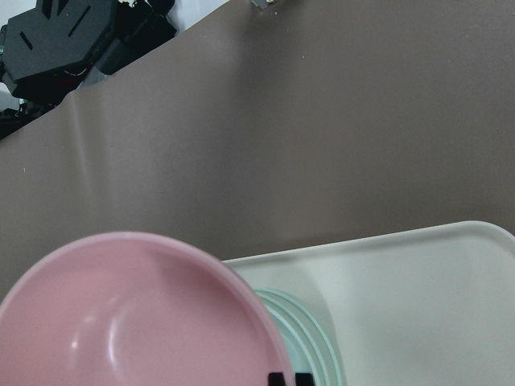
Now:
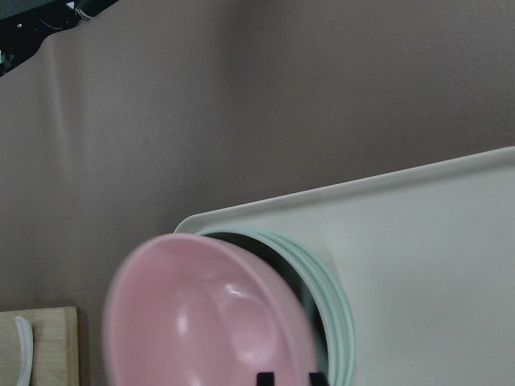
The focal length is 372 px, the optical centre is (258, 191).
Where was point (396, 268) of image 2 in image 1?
[379, 317]
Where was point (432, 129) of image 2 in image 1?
[407, 199]
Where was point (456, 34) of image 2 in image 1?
[426, 117]
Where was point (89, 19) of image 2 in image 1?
[106, 77]
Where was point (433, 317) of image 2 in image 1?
[410, 360]
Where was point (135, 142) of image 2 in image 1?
[154, 193]
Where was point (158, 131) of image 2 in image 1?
[174, 185]
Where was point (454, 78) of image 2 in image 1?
[425, 155]
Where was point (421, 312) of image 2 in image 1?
[400, 355]
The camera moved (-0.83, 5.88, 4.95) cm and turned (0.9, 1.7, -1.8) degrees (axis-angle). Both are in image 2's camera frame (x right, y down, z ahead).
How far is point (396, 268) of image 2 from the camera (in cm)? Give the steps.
Same point in image 1: (379, 317)
Lens distortion: small
With the camera's turn undone = (379, 317) rotated by (-0.9, -1.7, 1.8) degrees = (363, 326)
Parallax in y = 326 − 268 = 58 px
Pixels from centre = 326 − 191 = 135 px
Depth = (focal length × move down − pixels from centre × move ahead) / parallax = (372 × 5.88 − 135 × 4.95) / 58 = (2187.36 − 668.25) / 58 = 1519.11 / 58 = 26.2 cm
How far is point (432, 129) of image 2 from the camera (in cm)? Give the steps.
Same point in image 1: (407, 199)
Lens distortion: small
With the camera's turn undone = (407, 199) rotated by (-0.9, -1.7, 1.8) degrees = (394, 209)
Parallax in y = 209 − 129 = 80 px
Pixels from centre = 209 − 191 = 18 px
Depth = (focal length × move down − pixels from centre × move ahead) / parallax = (372 × 5.88 − 18 × 4.95) / 80 = (2187.36 − 89.1) / 80 = 2098.26 / 80 = 26.2 cm
